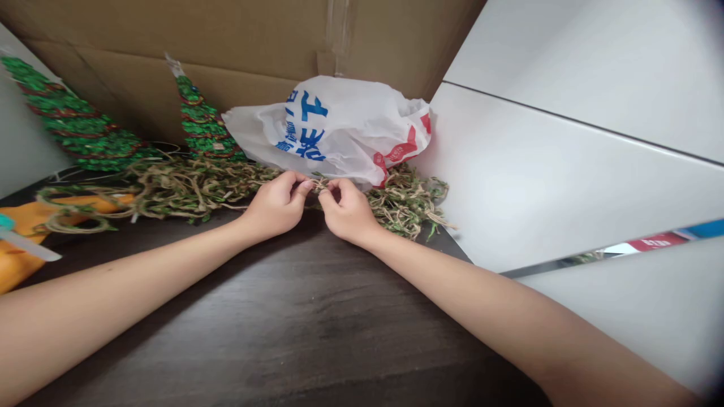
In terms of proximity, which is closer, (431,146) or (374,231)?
(374,231)

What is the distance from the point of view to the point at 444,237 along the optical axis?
309 mm

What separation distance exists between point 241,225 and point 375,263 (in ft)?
0.595

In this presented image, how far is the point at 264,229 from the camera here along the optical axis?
214 mm

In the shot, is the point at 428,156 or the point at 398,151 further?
the point at 428,156

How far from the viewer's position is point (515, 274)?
22.8 centimetres

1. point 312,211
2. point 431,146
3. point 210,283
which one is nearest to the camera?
point 210,283

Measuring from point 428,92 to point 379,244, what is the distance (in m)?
0.381

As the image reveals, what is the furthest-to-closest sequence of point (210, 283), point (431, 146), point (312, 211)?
point (431, 146) → point (312, 211) → point (210, 283)

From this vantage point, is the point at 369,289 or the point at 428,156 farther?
the point at 428,156

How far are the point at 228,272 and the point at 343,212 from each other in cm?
16.8

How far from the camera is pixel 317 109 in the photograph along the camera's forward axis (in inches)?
8.69

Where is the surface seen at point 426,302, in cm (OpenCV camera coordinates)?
(8.8, 15.8, 22.1)

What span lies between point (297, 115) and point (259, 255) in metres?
0.247

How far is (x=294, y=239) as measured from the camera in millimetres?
262

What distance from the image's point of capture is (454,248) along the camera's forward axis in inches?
11.68

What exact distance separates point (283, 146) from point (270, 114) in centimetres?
5.5

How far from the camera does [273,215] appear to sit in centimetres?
21.6

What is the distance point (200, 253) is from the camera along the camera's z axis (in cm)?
18.1

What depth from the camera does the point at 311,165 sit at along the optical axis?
1.031ft

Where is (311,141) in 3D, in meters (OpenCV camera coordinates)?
(-0.061, -0.116, 0.250)

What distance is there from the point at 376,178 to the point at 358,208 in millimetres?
106

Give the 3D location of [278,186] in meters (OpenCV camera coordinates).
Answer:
(-0.095, -0.030, 0.222)
